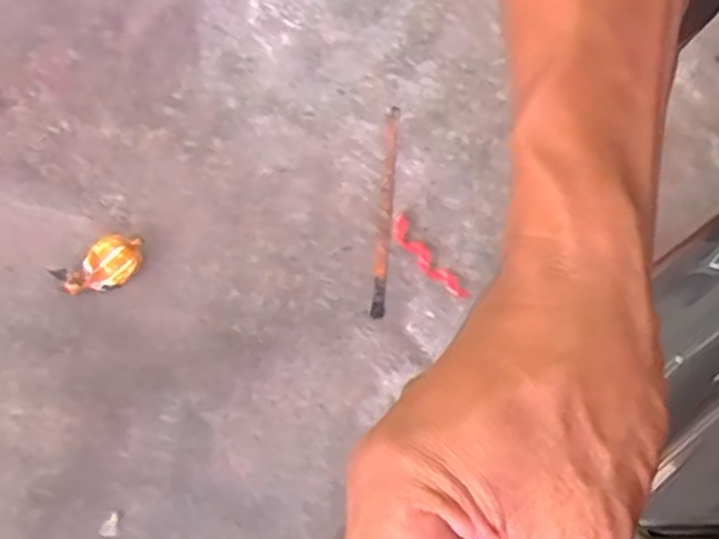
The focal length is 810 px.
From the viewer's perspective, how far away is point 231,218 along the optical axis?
1054mm

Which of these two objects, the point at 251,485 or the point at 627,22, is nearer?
the point at 627,22

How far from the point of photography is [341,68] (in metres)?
1.151

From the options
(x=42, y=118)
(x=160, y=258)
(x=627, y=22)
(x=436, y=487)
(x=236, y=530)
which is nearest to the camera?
(x=436, y=487)

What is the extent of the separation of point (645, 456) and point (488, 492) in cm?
4.3

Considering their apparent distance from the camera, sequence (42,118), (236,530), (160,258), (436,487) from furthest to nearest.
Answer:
(42,118) → (160,258) → (236,530) → (436,487)

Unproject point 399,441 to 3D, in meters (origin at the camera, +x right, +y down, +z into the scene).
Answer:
(0.011, 0.046, 0.218)

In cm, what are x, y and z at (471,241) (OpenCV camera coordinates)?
(14.3, -3.5, 102.6)

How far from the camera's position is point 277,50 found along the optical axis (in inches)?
46.55

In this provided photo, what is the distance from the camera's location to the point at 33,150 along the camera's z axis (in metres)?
1.106

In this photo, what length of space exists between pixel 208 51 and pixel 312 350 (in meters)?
0.475

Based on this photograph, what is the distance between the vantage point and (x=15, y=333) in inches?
38.45

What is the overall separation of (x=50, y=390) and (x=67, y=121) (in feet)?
1.205

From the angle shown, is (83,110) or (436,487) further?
(83,110)

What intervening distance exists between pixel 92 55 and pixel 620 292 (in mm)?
1090

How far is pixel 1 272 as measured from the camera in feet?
3.324

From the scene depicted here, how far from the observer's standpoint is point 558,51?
0.243m

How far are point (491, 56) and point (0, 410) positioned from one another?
0.785 metres

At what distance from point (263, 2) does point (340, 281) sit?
0.462 metres

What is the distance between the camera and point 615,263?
226 millimetres

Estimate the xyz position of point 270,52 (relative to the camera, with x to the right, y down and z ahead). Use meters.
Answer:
(-0.131, -0.320, 1.194)

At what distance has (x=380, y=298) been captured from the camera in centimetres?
100.7

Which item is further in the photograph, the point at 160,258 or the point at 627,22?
the point at 160,258
